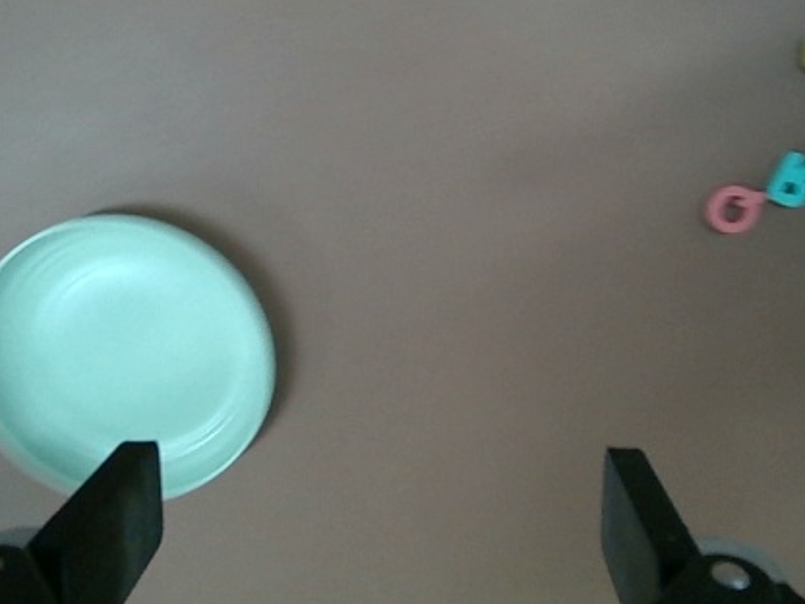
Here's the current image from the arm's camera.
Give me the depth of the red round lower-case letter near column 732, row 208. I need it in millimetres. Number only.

500

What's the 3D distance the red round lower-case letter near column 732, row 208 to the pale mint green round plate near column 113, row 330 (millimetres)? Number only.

425

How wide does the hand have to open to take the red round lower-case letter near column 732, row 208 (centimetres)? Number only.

3.8

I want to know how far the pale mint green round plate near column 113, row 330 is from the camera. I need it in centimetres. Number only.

50.5

